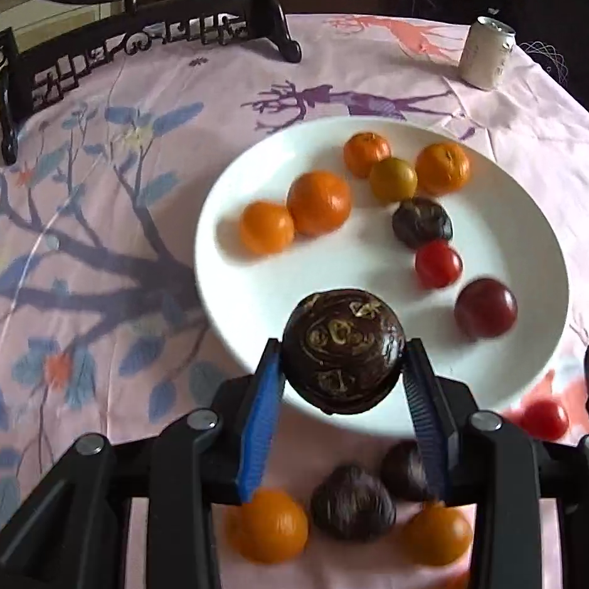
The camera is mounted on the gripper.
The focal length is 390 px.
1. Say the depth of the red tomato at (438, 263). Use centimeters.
23.7 centimeters.
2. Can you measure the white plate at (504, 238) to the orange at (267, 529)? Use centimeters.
25.5 centimeters.
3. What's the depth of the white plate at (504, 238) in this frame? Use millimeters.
283 millimeters.
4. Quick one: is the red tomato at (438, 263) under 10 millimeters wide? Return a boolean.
False
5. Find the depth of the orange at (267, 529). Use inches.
5.3 inches.
